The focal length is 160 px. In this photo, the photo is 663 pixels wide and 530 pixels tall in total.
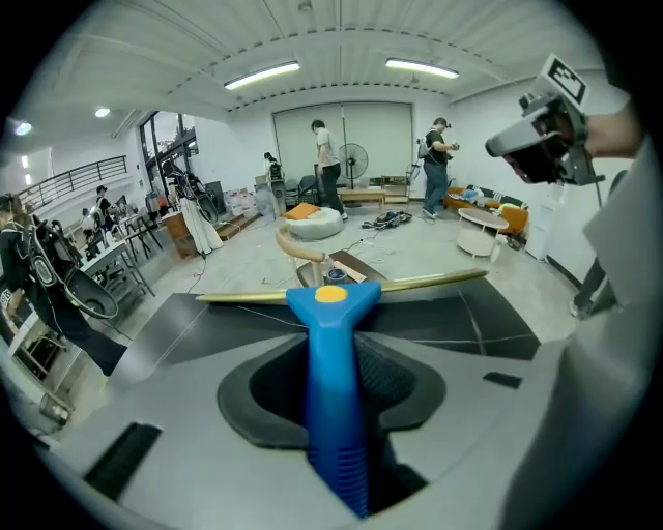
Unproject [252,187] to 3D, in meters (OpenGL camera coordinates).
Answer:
(-2.131, 1.981, -3.788)

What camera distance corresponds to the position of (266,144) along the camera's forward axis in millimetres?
3253

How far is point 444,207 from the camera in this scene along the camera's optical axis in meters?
3.141

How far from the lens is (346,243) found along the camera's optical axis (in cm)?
195.0

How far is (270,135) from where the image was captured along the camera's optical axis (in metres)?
3.133

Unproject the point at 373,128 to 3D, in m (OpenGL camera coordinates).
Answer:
(1.079, 3.293, -3.148)

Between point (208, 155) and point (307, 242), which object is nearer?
point (307, 242)

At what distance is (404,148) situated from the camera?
10.892 ft

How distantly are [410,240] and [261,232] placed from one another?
239.5 centimetres

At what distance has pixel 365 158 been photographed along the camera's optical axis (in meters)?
3.116

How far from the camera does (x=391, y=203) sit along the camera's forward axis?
11.853ft

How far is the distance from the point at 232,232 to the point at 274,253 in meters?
1.366

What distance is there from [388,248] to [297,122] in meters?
3.848

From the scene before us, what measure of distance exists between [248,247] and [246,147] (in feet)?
10.285

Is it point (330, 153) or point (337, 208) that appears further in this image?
point (337, 208)

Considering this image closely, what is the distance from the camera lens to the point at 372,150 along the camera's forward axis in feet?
11.275

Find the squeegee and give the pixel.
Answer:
(333, 341)

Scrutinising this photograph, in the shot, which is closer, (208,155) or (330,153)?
(330,153)
